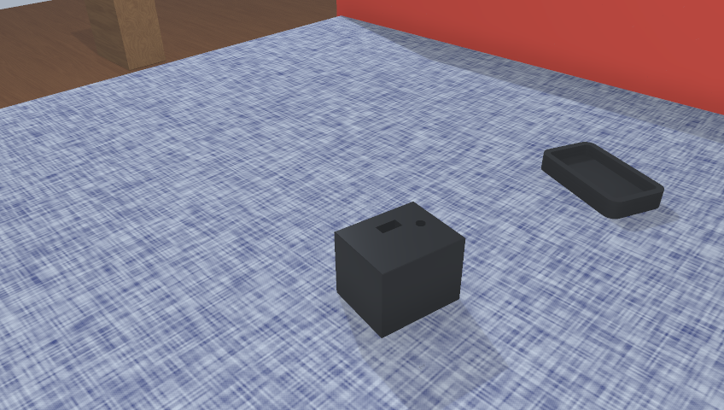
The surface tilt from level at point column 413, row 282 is 90 deg.
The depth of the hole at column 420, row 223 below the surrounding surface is 0.004 meters.
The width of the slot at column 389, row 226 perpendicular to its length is 0.009 meters.
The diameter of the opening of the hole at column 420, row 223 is 0.008 meters.
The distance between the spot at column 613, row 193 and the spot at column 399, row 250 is 0.266 meters.
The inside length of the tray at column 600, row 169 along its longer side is 0.097 meters.
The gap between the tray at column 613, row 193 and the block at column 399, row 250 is 0.183 meters.
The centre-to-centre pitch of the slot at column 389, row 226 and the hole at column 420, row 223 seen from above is 0.023 meters.
